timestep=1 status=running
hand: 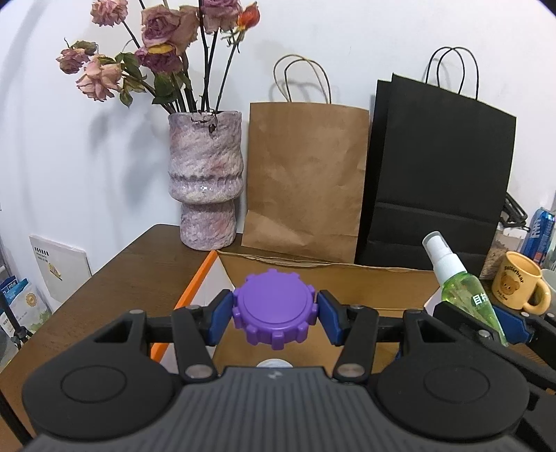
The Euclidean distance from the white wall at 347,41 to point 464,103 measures 23 centimeters.
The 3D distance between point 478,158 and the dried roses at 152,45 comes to 49 centimeters.
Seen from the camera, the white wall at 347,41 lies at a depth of 36 centimeters.
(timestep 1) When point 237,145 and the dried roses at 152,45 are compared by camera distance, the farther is point 237,145.
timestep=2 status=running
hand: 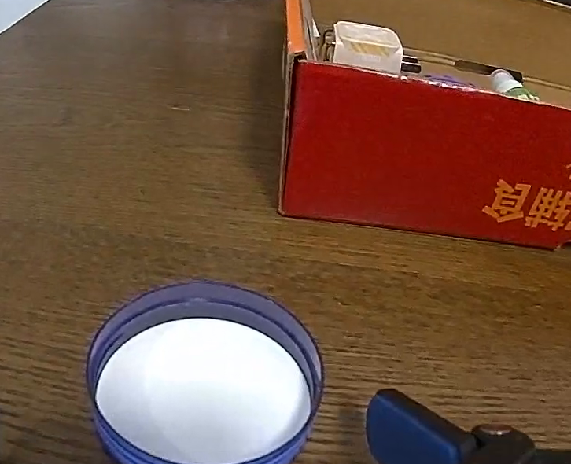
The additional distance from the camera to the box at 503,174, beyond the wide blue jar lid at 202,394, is 6 centimeters.
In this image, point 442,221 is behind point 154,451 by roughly 10 centimeters.
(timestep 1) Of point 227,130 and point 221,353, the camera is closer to point 221,353.
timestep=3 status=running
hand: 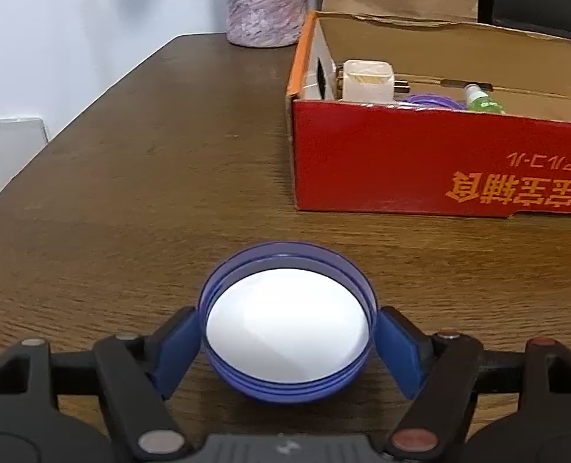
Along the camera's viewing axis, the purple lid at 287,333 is 15 centimeters out.
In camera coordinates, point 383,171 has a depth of 22 centimeters.
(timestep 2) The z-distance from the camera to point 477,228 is 25 centimeters.
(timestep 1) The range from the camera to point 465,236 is 36 centimeters.
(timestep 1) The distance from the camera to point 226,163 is 39 centimeters.
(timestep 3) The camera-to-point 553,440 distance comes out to 5 centimeters.
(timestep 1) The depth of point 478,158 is 31 centimeters.
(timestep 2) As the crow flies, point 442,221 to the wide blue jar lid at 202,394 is 13 centimeters.
